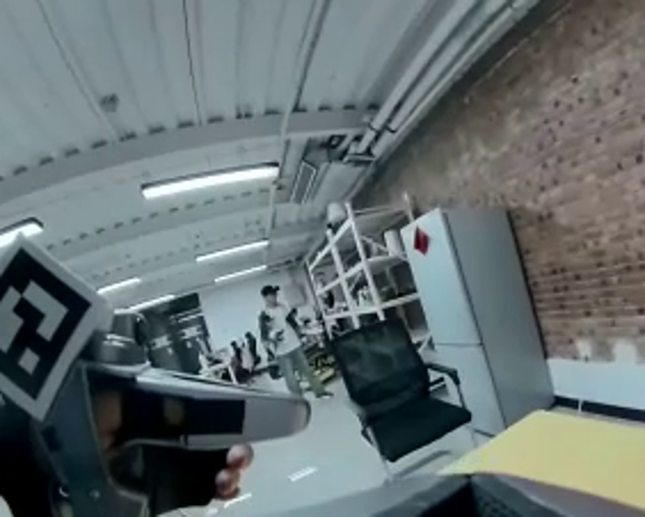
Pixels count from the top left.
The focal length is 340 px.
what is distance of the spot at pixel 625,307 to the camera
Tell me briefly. Somewhere near 4.1 feet.
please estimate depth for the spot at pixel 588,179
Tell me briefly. It's roughly 4.5 feet from the lens.
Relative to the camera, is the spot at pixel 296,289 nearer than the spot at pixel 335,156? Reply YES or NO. NO
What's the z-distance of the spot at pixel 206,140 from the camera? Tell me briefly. Roughly 9.5 feet.
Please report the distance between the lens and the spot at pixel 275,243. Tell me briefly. It's about 18.3 feet away.
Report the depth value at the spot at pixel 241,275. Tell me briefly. Somewhere near 19.6 feet.
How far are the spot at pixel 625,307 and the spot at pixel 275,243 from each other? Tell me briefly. Somewhere around 16.0 feet.
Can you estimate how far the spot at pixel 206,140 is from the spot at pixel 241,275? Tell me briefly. roughly 10.9 feet
